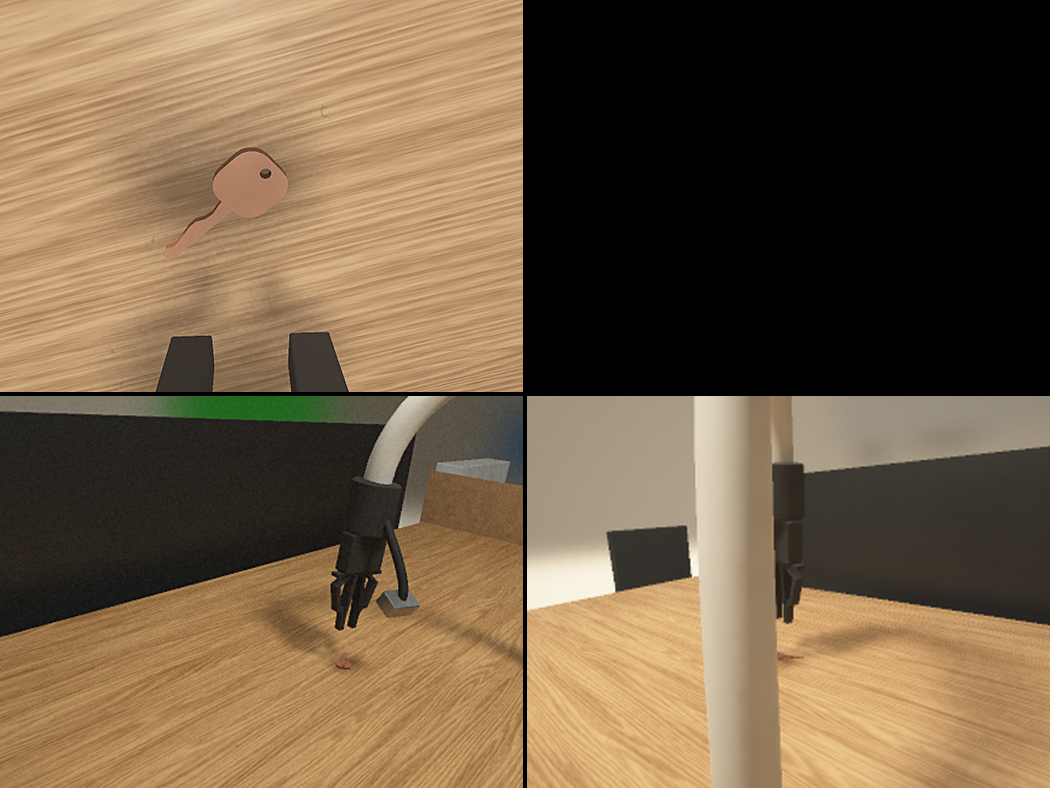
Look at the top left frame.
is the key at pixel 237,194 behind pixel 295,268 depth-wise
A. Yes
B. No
B
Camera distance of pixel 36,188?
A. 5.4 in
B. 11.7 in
A
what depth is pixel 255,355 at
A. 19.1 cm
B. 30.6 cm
A
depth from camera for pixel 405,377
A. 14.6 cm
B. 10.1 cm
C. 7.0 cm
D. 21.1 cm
D
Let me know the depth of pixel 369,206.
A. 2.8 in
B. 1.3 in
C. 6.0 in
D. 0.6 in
C
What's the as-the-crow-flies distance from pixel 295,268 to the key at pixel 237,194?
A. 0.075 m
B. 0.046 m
B
